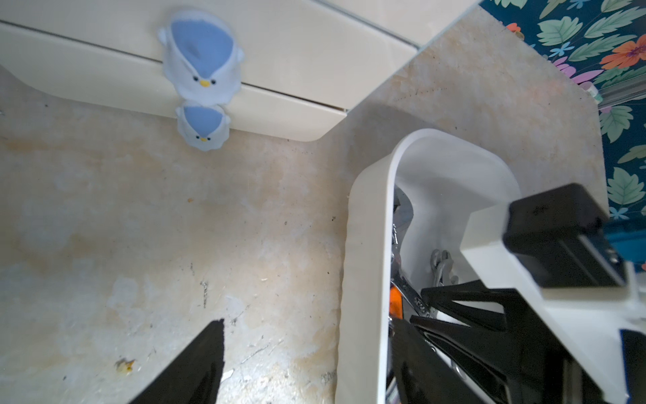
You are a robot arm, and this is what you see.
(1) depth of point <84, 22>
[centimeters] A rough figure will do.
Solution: 8 centimeters
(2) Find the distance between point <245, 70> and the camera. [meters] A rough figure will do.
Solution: 0.11 meters
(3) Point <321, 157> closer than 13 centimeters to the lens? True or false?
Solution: False
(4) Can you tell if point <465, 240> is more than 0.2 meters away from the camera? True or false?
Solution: False
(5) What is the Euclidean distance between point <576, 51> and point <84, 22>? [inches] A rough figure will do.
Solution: 28 inches
